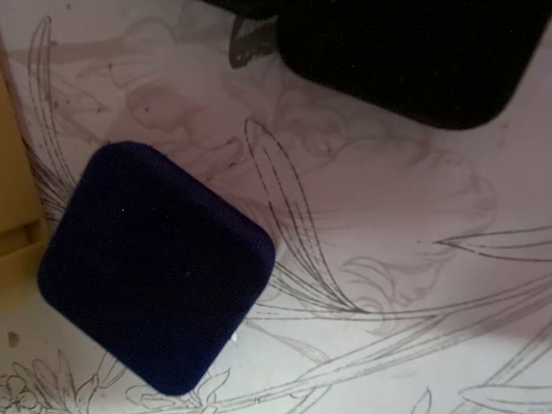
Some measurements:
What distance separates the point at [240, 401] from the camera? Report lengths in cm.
13.8 centimetres.
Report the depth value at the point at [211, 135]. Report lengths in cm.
12.5 centimetres.
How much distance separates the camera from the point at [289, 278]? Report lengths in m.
0.129 metres.
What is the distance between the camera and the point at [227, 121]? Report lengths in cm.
12.4 centimetres.
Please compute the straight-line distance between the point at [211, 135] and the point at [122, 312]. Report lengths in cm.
5.5 centimetres.
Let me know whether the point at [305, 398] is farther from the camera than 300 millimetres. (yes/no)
No.
